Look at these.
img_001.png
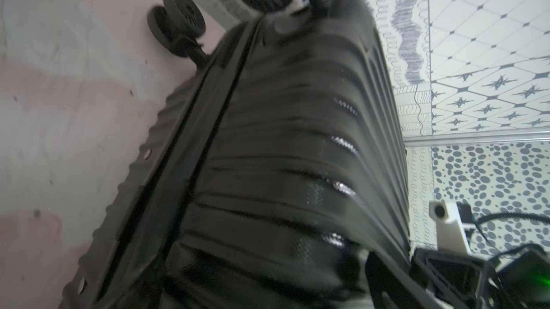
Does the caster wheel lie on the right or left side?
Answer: Left.
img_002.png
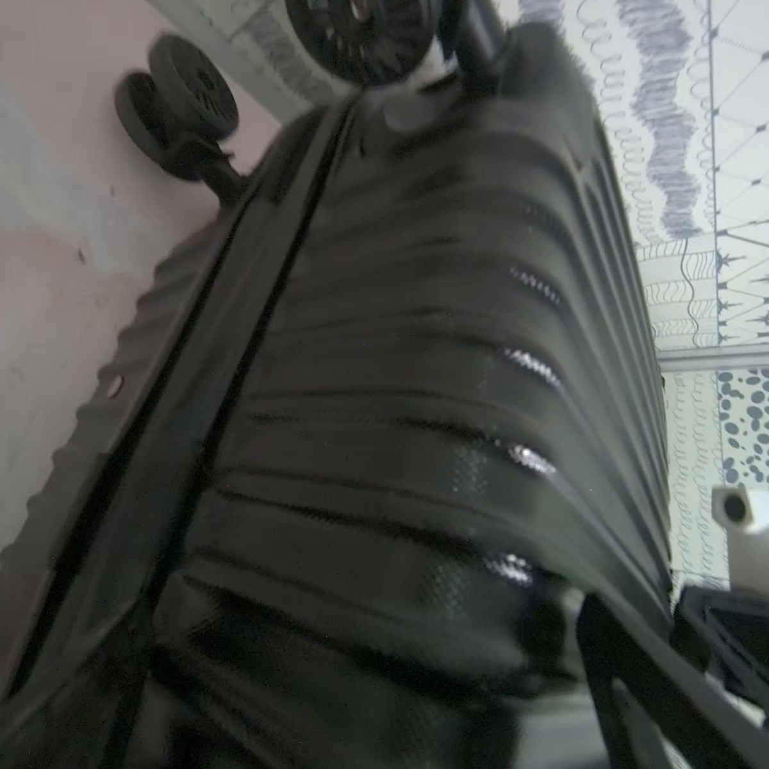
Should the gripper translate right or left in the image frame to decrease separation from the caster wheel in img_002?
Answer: Left.
